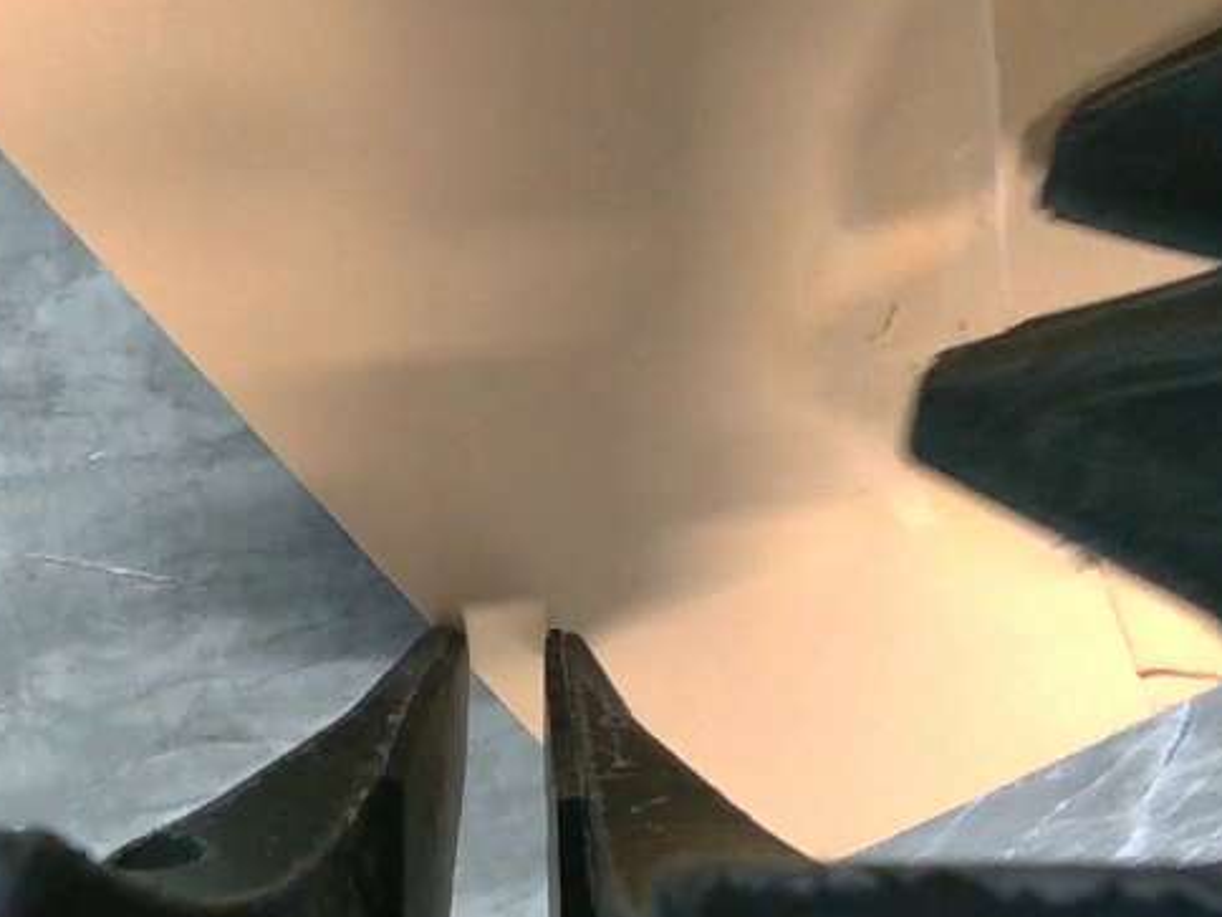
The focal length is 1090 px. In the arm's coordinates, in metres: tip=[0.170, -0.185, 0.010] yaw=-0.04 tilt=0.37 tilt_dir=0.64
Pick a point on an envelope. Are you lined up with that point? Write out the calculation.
Envelope: pixel (546, 183)
Spot straight below the gripper: (500, 639)
Offset right in the image ≈ 0.006 m
Offset up in the image ≈ 0.065 m
Image right, in the arm's axes = (cos(yaw), sin(yaw)) = (cos(-0.04), sin(-0.04)) = (0.999, -0.040)
Image up, in the arm's axes = (-sin(yaw), cos(yaw)) = (0.040, 0.999)
Move = offset right × image right + offset up × image up = 0.006 × (0.999, -0.040) + 0.065 × (0.040, 0.999) = (0.009, 0.065) m
New position = tip + move = (0.170, -0.185) + (0.009, 0.065) = (0.179, -0.120) m
Distance to move = √(0.009² + 0.065²) = 0.066 m
Lined up (within 0.02 m)? 0.066 ≥ 0.02, so no
